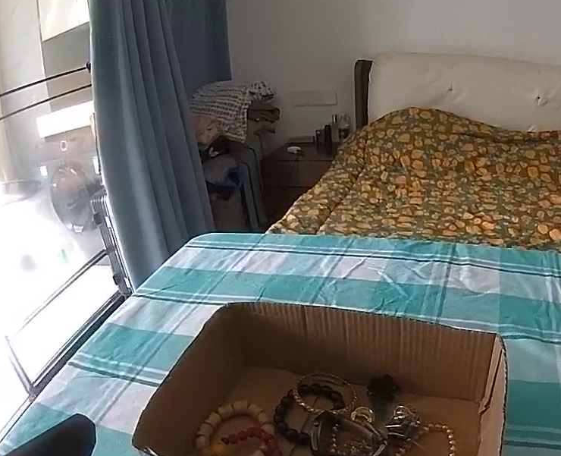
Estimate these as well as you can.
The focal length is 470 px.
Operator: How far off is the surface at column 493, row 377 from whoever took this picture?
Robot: Estimated at 371 millimetres.
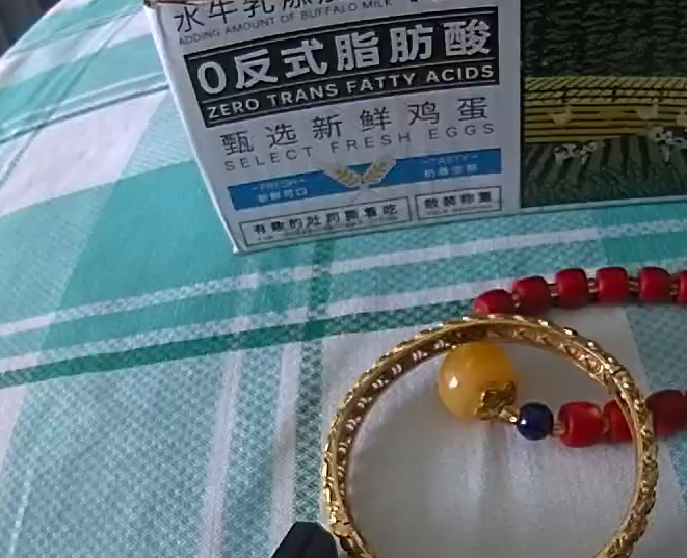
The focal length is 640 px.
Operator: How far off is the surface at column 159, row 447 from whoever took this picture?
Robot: Estimated at 148 millimetres.
